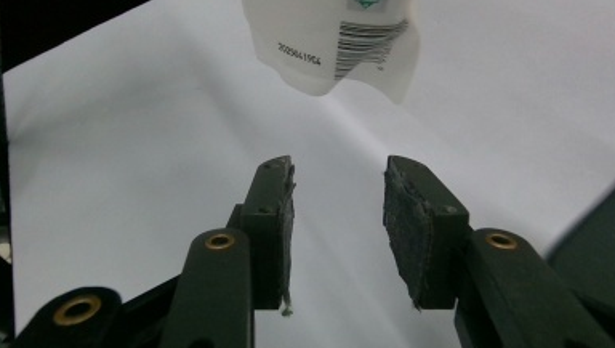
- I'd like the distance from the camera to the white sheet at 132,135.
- 265 millimeters
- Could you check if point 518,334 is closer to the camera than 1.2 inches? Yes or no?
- No
